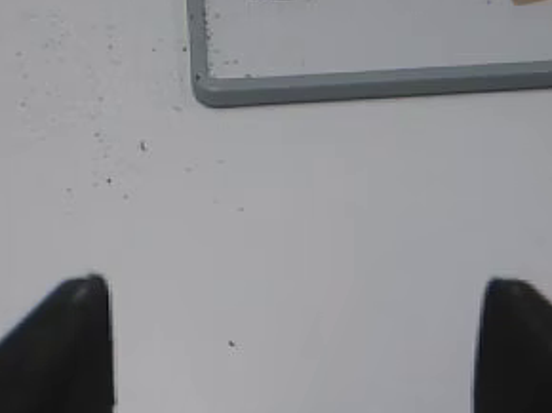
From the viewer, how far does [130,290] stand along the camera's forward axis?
1.210ft

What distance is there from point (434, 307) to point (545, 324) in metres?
0.262

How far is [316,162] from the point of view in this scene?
1.312 feet

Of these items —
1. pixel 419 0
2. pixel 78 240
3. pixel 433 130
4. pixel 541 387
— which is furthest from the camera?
pixel 419 0

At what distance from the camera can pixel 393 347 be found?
35.6cm

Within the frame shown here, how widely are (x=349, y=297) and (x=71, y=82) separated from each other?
6.39 inches

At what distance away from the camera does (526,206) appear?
388mm

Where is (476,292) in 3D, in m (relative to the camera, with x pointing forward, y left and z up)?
(0.368, -0.078, -0.033)

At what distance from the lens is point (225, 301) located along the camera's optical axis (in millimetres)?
366

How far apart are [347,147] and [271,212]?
0.152ft

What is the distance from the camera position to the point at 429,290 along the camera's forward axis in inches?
14.50

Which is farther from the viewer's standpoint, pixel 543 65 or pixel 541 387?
pixel 543 65

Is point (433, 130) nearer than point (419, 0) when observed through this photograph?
Yes

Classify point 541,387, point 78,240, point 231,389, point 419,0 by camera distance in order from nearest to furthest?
point 541,387 → point 231,389 → point 78,240 → point 419,0

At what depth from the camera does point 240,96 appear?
41.6 cm

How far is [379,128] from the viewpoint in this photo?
16.12 inches

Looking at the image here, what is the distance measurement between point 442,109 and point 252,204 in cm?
9.8

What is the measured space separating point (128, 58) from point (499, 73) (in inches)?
6.73

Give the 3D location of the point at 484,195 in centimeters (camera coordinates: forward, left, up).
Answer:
(39.1, -8.7, 0.5)

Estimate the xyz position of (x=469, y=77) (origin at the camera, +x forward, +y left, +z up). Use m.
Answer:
(0.418, -0.087, 0.058)

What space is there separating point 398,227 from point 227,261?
71 millimetres

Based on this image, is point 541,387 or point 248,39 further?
point 248,39

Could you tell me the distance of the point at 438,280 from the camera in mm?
370
